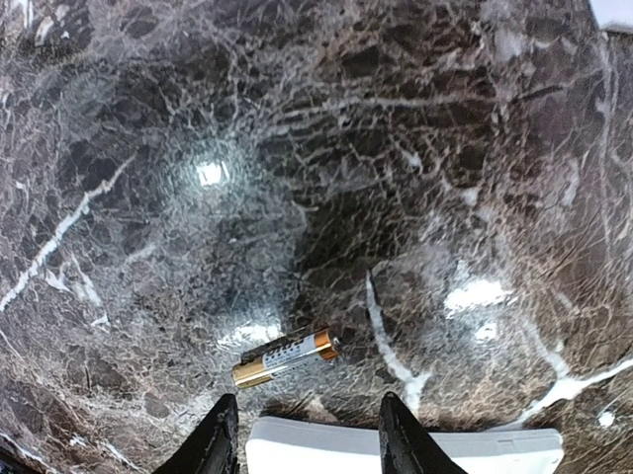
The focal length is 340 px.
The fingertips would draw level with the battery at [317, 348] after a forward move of 21 millimeters.
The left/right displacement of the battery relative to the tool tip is 3 millimeters to the right.
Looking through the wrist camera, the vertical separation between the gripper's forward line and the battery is 7 millimeters up.
